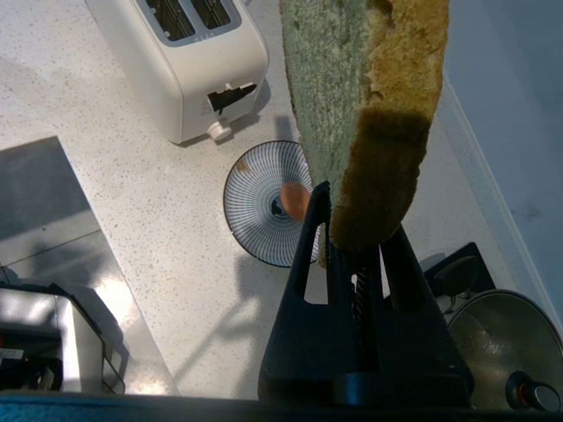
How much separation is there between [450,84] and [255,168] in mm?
420

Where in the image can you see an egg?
(294, 198)

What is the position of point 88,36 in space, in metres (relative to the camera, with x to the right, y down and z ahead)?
(-0.253, -0.229, 0.512)

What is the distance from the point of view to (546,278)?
0.633 meters

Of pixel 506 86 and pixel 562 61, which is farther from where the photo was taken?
pixel 506 86

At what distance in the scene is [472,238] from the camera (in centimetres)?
66.4

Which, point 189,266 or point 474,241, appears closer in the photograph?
point 189,266

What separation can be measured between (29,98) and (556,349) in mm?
785

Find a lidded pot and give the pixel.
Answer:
[512, 346]

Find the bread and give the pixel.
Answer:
(357,88)

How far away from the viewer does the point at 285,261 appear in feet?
1.665

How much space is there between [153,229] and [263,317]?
0.186 m

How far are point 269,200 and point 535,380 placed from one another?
1.504ft

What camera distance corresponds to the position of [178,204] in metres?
0.518

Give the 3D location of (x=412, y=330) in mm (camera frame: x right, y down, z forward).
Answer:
(28, 26, 78)

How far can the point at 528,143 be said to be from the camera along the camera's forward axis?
1.910ft

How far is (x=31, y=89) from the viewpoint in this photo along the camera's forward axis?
1.578 ft

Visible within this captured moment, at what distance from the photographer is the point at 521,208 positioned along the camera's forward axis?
0.631 m

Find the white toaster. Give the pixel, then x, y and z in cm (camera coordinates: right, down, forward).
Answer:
(192, 53), at (-8.9, -15.9, 38.6)

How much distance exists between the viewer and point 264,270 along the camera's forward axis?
52.4cm

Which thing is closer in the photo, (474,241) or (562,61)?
(562,61)
